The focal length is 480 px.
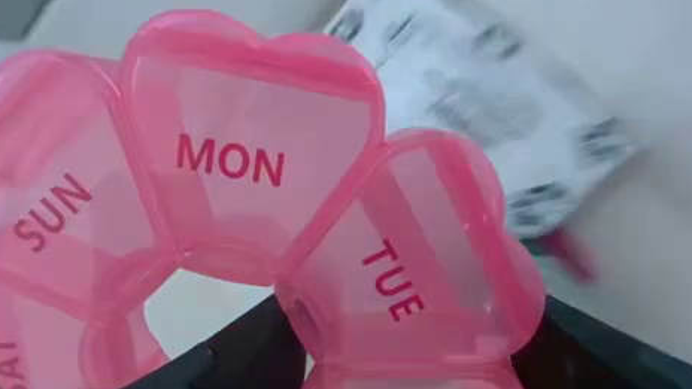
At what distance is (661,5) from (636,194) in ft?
0.35

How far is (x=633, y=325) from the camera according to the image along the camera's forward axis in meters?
0.28

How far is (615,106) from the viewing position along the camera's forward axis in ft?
0.96

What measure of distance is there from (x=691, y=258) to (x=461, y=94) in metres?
0.17

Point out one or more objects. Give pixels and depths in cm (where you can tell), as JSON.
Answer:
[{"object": "pink pill organiser", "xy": [260, 233]}, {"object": "white patterned pouch", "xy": [485, 106], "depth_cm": 26.0}]

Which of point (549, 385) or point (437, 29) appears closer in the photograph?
point (549, 385)

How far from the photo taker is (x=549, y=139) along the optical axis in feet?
0.79

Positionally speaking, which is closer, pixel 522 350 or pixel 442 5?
pixel 522 350

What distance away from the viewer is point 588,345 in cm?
7.1

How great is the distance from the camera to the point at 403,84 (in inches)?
11.18

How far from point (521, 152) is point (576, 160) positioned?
0.088ft

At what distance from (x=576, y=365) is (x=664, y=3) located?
0.880 feet

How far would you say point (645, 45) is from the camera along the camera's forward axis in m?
0.28

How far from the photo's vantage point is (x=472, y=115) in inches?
10.30

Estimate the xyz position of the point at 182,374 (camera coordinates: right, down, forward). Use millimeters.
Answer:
(-22, 24, 65)

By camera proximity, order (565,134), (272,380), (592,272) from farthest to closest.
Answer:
(592,272) → (565,134) → (272,380)

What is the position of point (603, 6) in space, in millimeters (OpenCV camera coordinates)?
(150, -109, 279)

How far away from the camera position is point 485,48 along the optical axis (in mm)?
267
